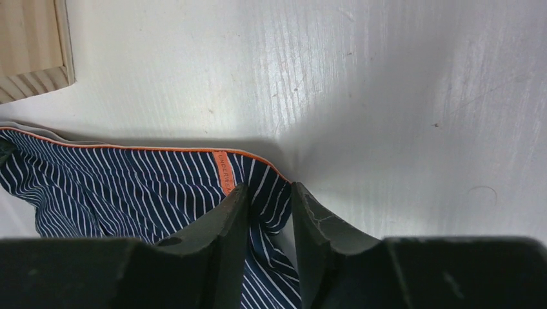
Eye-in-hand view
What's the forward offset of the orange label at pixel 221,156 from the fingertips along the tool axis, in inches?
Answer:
0.8
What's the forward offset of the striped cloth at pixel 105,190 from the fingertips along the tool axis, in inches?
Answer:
1.5
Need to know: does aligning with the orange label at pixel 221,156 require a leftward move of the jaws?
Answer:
Yes
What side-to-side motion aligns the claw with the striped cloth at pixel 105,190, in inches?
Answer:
5.2 left
